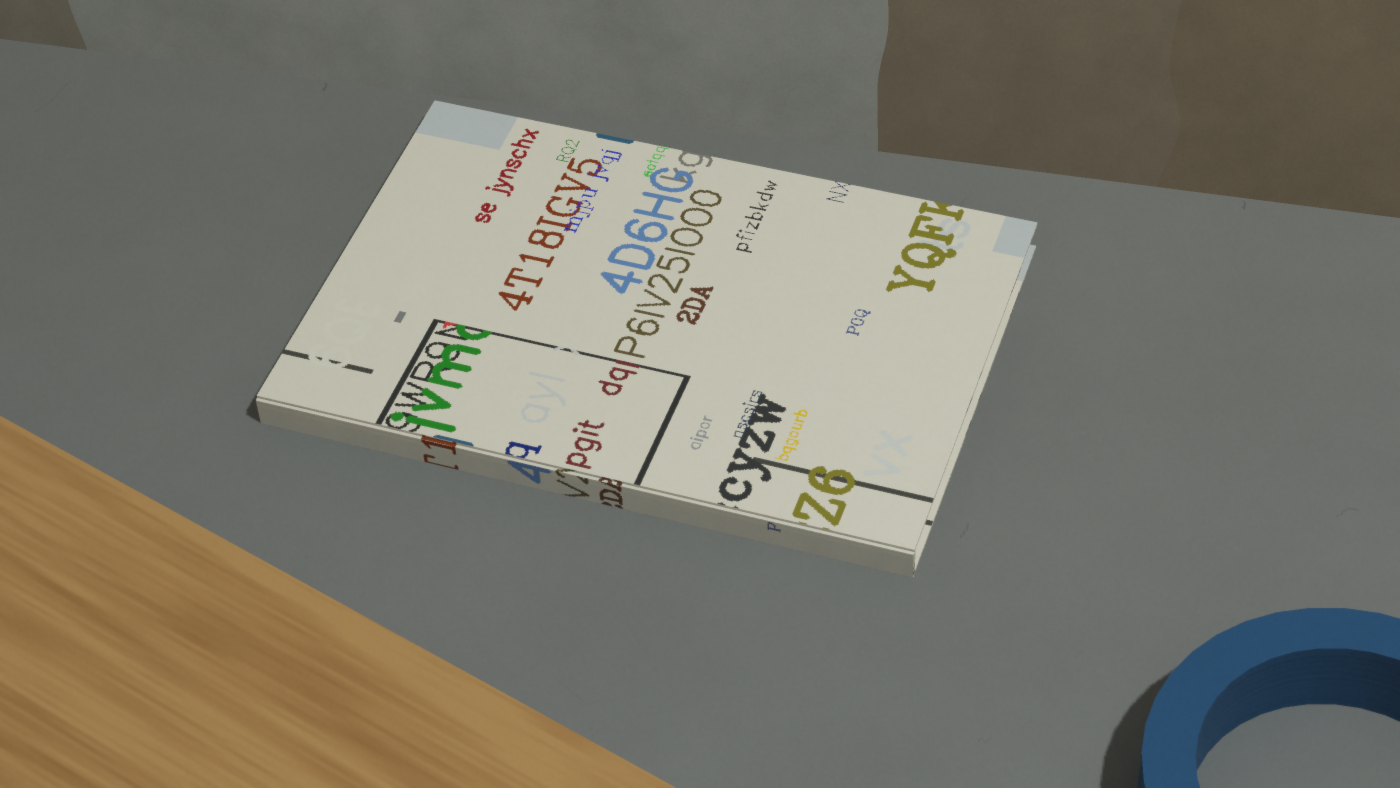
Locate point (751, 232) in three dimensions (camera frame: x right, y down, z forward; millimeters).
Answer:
(16, -49, 867)

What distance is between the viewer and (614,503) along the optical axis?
31.79 inches

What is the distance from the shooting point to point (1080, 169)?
117.6 cm

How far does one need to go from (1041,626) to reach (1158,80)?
41.5 cm

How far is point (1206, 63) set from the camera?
1120 mm

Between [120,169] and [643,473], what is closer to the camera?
[643,473]

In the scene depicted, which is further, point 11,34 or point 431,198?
point 11,34

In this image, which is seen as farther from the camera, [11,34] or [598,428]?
[11,34]

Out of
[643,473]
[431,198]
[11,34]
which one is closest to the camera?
[643,473]

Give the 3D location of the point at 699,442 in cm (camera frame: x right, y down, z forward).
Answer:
(0.0, 1.4, 80.9)

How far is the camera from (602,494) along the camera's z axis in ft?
2.645

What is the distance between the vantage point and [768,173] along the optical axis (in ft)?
2.903

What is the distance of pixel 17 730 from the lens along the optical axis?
763 mm

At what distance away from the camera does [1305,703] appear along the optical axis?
0.752 m

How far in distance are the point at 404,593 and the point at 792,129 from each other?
456mm

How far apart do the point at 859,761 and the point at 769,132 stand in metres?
0.500

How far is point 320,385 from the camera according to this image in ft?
2.725

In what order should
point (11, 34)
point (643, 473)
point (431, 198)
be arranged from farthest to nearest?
1. point (11, 34)
2. point (431, 198)
3. point (643, 473)

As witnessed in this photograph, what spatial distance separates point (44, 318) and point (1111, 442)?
324mm

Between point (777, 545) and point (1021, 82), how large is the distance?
40.5 cm

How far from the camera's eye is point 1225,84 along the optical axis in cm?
112.6

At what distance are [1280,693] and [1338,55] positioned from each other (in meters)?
0.424

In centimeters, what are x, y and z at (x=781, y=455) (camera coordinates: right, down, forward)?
(2.3, 1.7, 80.5)
